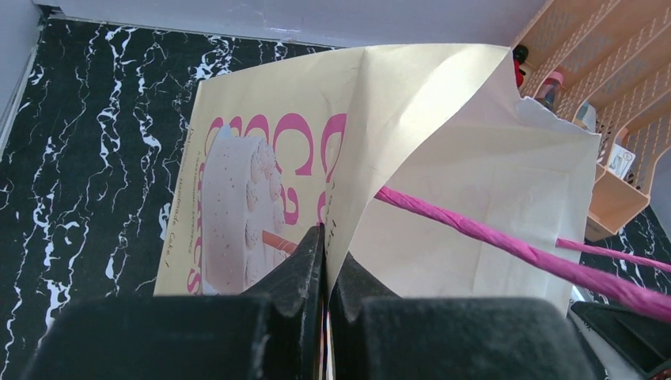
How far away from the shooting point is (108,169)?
464 millimetres

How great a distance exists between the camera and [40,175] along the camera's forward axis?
1.447 ft

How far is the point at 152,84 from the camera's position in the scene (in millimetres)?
539

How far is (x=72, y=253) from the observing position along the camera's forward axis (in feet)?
1.35

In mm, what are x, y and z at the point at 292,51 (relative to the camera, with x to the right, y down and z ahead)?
(-69, -265, 639)

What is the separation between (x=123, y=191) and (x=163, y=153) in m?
0.08

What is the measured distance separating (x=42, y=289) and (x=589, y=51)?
0.96 metres

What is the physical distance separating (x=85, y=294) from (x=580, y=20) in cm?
90.4

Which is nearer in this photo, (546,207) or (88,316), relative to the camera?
(88,316)

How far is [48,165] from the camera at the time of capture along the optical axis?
44.9cm

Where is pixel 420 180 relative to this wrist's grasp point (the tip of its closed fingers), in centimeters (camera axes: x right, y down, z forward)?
(6.0, -2.7, 6.9)

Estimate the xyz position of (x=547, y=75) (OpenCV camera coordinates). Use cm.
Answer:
(42.8, -23.1, 66.3)

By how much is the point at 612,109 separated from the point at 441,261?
0.71m

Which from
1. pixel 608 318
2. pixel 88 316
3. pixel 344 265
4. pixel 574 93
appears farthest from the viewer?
pixel 574 93

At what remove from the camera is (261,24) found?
2.068 feet

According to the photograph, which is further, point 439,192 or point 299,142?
point 439,192

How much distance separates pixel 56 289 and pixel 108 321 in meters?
0.47

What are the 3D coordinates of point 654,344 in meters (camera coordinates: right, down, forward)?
(0.308, 0.143, 0.321)

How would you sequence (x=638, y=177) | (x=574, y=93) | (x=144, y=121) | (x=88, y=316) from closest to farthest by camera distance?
(x=88, y=316) < (x=144, y=121) < (x=638, y=177) < (x=574, y=93)

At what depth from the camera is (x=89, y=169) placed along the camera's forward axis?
0.46 metres

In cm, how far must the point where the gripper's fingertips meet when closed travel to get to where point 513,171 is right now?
12.6

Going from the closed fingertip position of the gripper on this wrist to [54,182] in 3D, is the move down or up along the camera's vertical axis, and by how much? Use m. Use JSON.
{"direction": "up", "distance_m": 0.033}

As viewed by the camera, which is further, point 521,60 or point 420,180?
point 521,60

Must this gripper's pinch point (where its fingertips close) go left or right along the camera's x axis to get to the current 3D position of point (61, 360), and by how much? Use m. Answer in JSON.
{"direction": "left", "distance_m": 0.022}

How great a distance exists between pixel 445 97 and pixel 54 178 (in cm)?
52.3

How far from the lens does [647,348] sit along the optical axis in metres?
0.32

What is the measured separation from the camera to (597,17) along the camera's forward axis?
0.59 meters
